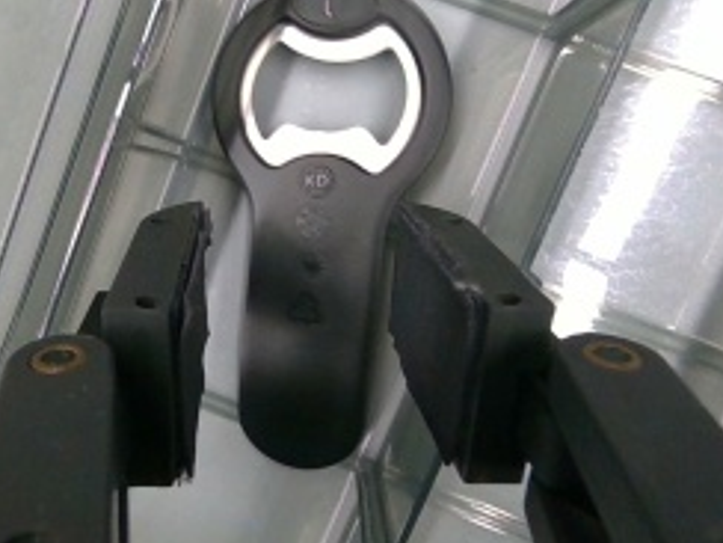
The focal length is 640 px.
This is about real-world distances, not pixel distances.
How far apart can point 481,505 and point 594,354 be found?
3.04 inches

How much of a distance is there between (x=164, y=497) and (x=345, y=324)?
6.0 centimetres

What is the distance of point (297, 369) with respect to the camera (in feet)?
0.409

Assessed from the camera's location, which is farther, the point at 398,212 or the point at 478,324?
the point at 398,212

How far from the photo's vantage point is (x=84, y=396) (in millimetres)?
63

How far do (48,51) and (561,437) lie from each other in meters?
0.121

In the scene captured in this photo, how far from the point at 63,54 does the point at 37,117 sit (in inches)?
0.57

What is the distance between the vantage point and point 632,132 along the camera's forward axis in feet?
0.442

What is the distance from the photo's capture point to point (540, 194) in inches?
5.32

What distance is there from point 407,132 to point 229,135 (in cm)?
3.4

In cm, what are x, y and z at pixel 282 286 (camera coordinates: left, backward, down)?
(1.5, -12.3, 0.3)

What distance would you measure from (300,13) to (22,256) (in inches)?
3.11

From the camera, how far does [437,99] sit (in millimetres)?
125

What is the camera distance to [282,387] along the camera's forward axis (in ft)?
0.411

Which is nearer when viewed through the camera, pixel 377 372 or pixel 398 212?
pixel 398 212

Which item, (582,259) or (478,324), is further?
(582,259)

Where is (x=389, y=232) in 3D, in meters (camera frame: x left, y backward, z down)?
(-0.005, -0.125, -0.007)

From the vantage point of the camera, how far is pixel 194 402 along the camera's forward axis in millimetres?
81

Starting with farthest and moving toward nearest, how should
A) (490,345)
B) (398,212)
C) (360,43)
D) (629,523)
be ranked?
(360,43) > (398,212) > (490,345) > (629,523)

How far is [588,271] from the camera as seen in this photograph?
0.138 m

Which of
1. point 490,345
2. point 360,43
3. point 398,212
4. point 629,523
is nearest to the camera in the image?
point 629,523

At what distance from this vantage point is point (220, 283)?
13.5cm

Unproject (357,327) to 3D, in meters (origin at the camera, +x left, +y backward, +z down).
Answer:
(0.001, -0.124, 0.011)
